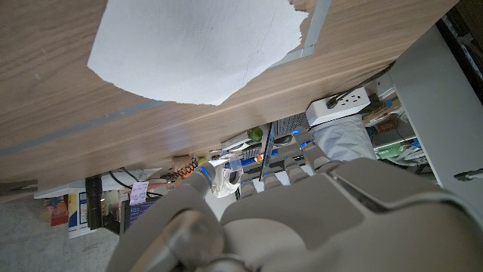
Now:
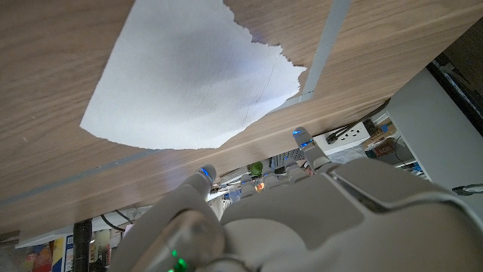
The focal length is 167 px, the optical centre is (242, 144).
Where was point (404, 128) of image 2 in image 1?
[409, 103]
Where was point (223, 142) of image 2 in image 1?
[223, 99]
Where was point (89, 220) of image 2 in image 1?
[98, 176]
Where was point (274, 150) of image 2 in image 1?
[274, 114]
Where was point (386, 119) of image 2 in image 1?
[391, 93]
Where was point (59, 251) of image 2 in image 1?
[73, 206]
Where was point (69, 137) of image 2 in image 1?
[77, 77]
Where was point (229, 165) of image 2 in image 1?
[229, 128]
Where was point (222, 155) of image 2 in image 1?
[222, 114]
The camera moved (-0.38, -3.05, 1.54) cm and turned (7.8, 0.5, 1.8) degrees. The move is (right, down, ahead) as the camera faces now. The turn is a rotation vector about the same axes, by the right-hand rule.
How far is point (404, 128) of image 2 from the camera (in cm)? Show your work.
Match in image 1: (409, 103)
Lens distortion: small
Without the rotation = (409, 103) rotated by (-7.8, -0.5, -1.8) degrees = (401, 122)
Shift in y = 122 - 128 = -6 px, too small to triangulate
Estimated depth ≈ 112.8 cm
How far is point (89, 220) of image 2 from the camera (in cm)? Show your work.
Match in image 1: (98, 176)
Lens distortion: small, but non-square pixels can throw off triangulation
Estimated depth ≈ 57.4 cm
